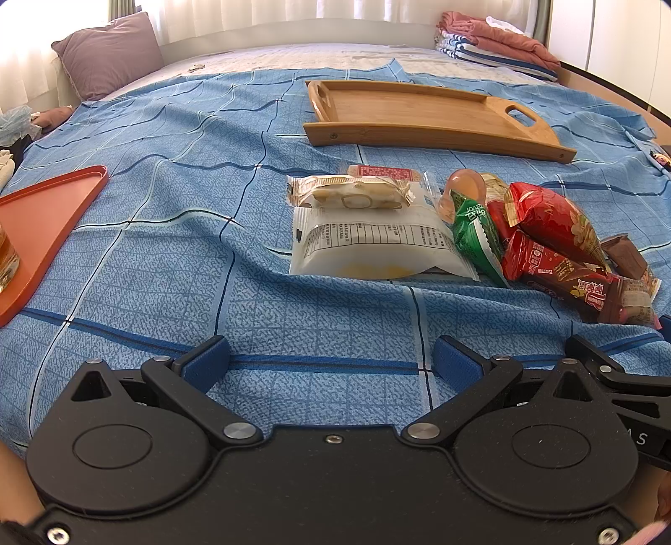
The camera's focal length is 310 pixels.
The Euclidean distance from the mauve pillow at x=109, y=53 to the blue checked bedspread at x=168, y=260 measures 1449 mm.
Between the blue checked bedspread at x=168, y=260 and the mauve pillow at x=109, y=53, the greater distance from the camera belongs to the mauve pillow.
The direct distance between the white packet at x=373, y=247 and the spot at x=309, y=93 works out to 287 mm.
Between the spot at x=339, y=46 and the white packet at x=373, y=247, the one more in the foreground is the white packet at x=373, y=247.
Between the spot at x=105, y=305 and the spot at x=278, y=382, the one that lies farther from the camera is the spot at x=105, y=305.
